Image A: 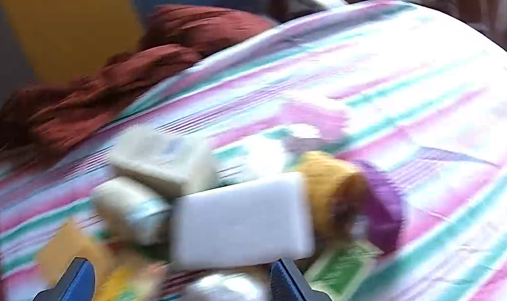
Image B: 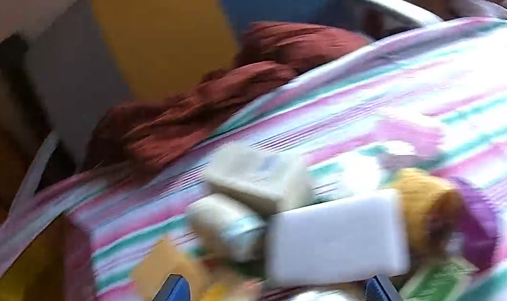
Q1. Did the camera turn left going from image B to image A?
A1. no

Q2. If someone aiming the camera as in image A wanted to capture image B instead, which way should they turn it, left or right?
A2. left

